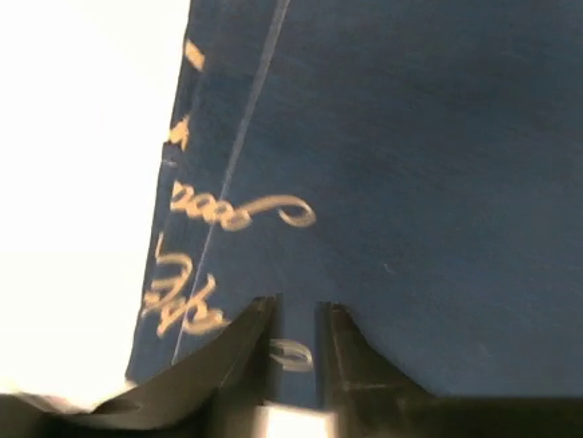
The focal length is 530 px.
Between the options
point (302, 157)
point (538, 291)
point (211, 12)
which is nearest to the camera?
point (211, 12)

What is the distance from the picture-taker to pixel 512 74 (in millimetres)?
160

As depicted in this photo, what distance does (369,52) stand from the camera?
159 mm

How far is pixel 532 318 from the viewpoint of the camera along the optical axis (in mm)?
209

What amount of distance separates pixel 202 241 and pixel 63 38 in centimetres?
7.9

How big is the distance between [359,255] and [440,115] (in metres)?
0.059

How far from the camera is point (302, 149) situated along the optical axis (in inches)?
6.93

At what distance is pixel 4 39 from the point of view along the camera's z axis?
164 millimetres

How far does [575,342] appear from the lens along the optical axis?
0.215 metres

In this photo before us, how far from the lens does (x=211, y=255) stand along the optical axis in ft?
0.653

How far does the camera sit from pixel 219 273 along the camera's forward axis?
203 millimetres

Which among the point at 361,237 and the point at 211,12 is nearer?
the point at 211,12

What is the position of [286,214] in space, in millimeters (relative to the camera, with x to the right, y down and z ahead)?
(-2, -1, 189)

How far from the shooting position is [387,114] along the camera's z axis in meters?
0.168

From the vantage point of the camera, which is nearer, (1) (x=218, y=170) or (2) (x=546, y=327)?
(1) (x=218, y=170)

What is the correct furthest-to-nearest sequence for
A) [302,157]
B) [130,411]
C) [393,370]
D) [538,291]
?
[538,291]
[302,157]
[393,370]
[130,411]

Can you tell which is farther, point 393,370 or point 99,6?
point 99,6

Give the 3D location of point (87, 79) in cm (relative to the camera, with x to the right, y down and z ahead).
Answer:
(-6.3, -4.3, 16.9)

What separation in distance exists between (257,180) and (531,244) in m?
0.104

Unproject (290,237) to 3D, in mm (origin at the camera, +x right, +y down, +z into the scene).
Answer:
(0, 7, 194)

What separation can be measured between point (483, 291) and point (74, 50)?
167 millimetres

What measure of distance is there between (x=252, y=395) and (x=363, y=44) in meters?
0.105

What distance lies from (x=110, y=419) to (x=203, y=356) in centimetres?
3.7
